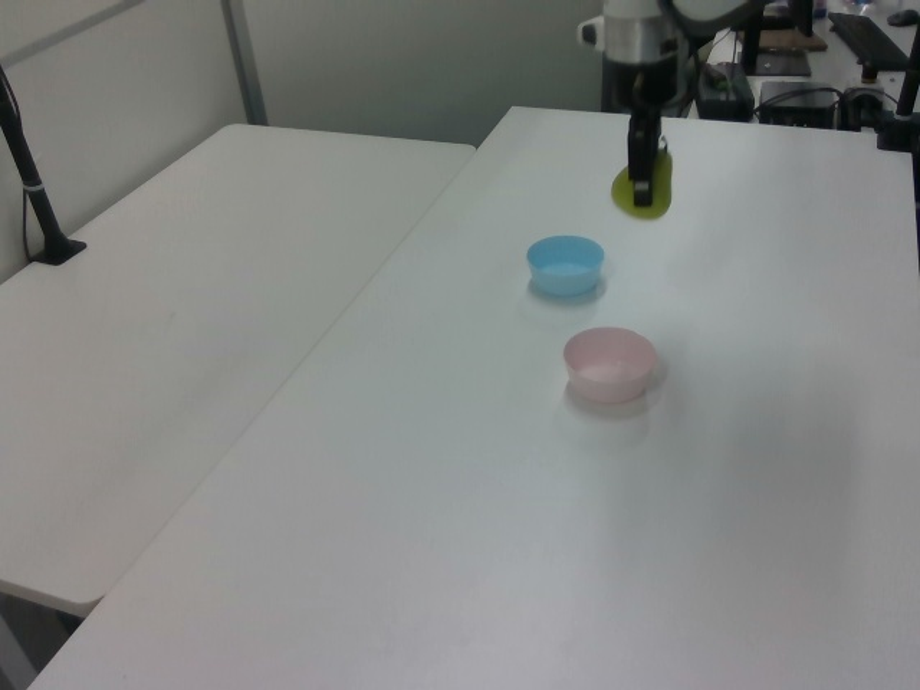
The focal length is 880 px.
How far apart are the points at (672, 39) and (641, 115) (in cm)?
8.9
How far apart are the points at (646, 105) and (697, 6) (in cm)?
18.1
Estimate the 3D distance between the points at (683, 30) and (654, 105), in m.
0.141
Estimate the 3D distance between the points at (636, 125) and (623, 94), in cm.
3.9
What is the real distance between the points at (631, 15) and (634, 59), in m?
0.048
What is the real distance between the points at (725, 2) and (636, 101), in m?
0.193
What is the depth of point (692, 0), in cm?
82.1
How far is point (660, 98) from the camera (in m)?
0.995
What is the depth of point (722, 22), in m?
0.834
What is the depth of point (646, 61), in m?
0.962
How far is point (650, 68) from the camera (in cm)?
99.4
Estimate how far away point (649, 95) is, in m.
0.991
